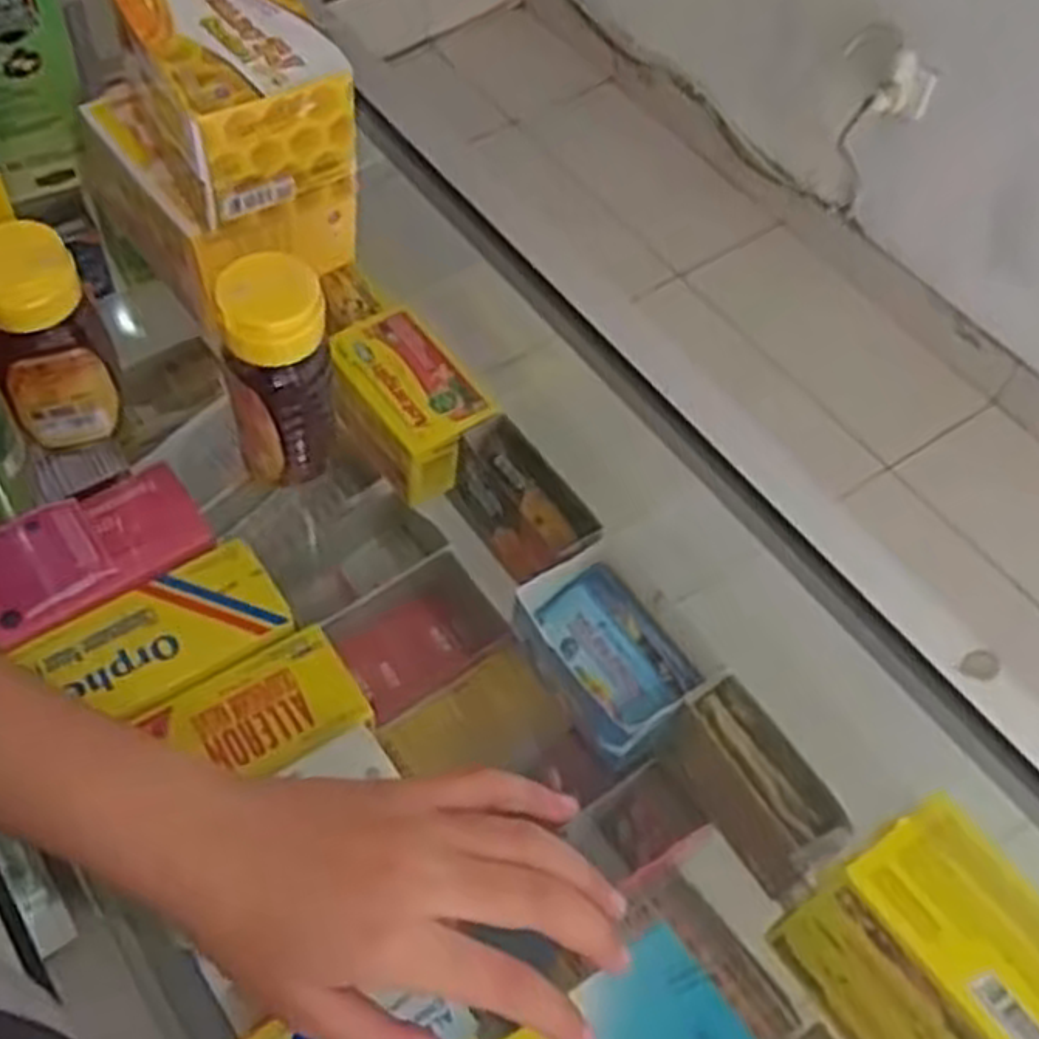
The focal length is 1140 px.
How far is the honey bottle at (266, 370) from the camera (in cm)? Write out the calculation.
Opposite edges: (263, 252), (295, 484)
Physical span: about 9.4 cm
Span in pixels = sqrt((295 - 263)^2 + (484 - 252)^2) = 234 px
Depth = focal length * physical span / span in pixels = 1140 * 9.4 / 234 = 45.8 cm
